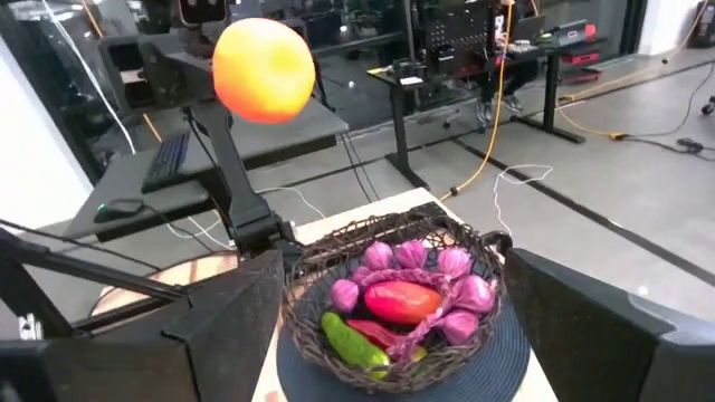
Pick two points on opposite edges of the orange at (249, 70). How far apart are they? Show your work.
Actual span ≈ 7.5 cm
Edge pixels: (211, 70), (314, 70)
Apparent span = 314 − 211 = 103 px
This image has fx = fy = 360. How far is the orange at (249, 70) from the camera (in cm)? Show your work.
Distance = focal length × actual span / apparent span = 360 × 7.5 / 103 = 26.2 cm
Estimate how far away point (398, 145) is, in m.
2.863
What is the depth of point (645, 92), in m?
3.563
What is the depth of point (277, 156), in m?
1.002
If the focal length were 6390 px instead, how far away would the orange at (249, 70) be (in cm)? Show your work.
Distance = focal length × actual span / apparent span = 6390 × 7.5 / 103 = 465.3 cm
